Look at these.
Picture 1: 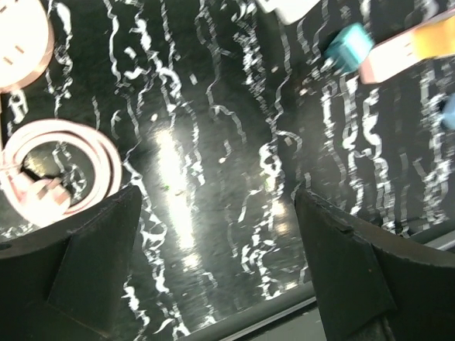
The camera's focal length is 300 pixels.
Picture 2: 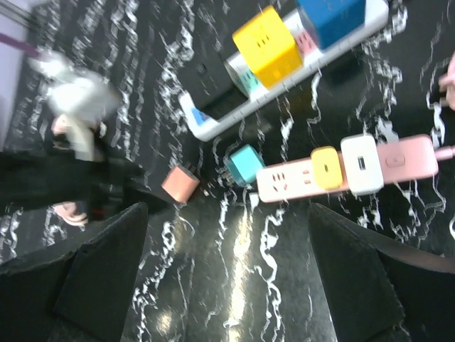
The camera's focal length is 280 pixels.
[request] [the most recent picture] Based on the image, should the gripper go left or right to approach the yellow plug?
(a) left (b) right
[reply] b
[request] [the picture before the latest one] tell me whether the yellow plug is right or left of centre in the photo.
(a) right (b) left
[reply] a
